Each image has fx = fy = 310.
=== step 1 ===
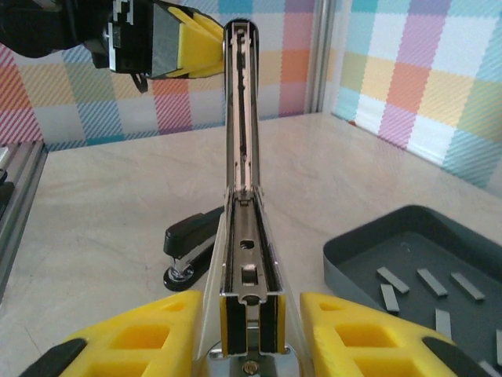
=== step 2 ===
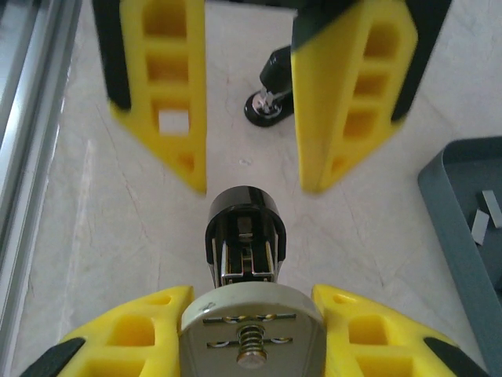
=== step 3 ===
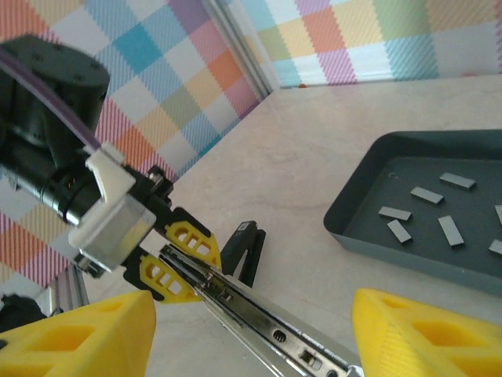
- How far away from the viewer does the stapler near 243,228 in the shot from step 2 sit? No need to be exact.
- 10 centimetres
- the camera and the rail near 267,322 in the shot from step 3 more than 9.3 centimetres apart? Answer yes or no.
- yes
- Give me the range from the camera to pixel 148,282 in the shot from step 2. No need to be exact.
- 24 centimetres
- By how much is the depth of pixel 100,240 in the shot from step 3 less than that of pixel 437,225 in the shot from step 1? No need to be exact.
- 22 centimetres
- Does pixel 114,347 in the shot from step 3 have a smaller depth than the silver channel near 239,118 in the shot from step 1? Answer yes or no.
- yes
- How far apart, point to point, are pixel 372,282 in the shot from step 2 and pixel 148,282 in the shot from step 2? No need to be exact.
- 18 centimetres
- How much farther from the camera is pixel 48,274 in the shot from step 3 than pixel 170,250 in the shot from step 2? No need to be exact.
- 52 centimetres
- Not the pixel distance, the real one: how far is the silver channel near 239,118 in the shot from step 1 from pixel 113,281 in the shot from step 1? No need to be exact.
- 26 centimetres
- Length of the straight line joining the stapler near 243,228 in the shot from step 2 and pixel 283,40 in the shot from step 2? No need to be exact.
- 30 centimetres
